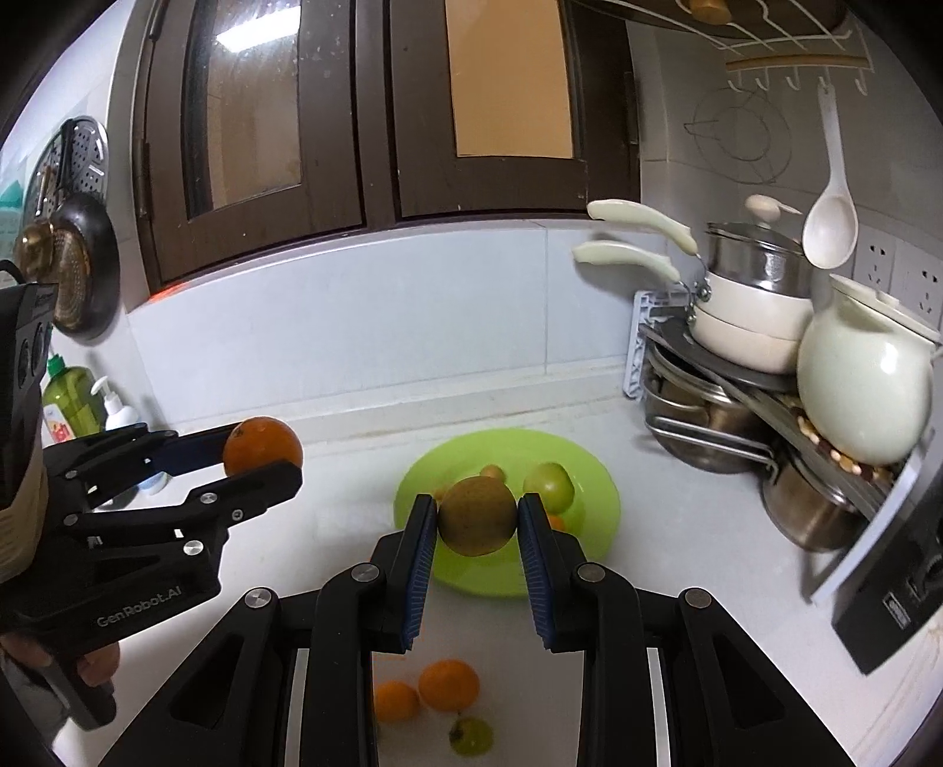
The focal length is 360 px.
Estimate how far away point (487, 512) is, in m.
0.112
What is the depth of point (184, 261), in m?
0.359
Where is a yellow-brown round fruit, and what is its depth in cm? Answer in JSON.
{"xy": [476, 510], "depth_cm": 11.2}
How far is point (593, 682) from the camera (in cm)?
4.6
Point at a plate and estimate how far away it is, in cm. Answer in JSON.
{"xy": [594, 515], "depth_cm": 31.8}
